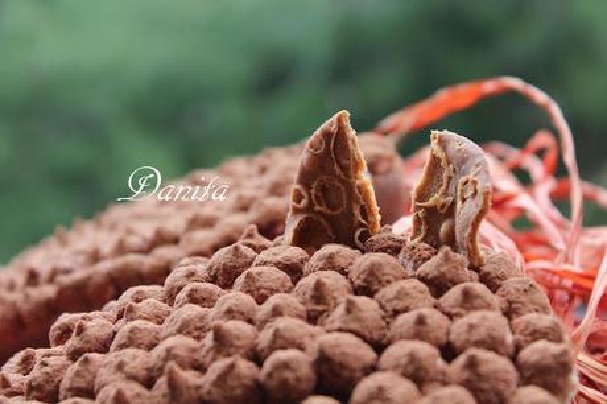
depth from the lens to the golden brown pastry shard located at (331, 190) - 45.8cm
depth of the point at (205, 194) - 61.8cm
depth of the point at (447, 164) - 44.5cm
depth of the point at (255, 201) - 59.5cm
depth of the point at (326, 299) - 41.8cm
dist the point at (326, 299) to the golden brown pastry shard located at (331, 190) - 4.8cm
